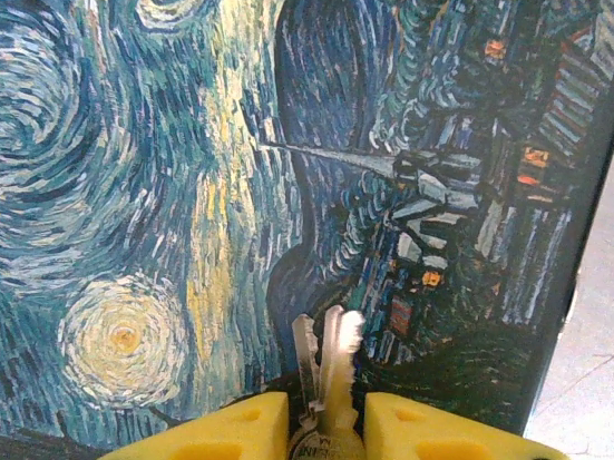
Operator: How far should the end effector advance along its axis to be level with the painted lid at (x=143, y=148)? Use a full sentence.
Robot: The remaining forward travel before the fingers are even with the painted lid at (x=143, y=148) is 3.0 centimetres.
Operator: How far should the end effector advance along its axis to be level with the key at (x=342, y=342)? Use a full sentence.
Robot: The remaining forward travel before the fingers are even with the key at (x=342, y=342) is 0.7 centimetres.
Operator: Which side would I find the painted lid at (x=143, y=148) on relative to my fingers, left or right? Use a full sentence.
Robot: Horizontally, the painted lid at (x=143, y=148) is offset from the gripper to the left.
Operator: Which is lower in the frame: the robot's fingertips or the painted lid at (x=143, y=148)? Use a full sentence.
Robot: The robot's fingertips are lower in the frame.
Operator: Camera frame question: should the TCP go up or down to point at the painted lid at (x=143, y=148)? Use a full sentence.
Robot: From the wrist cam's viewpoint, getting the tool on the painted lid at (x=143, y=148) means going up.
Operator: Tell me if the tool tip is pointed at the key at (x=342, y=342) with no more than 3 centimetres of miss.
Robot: yes
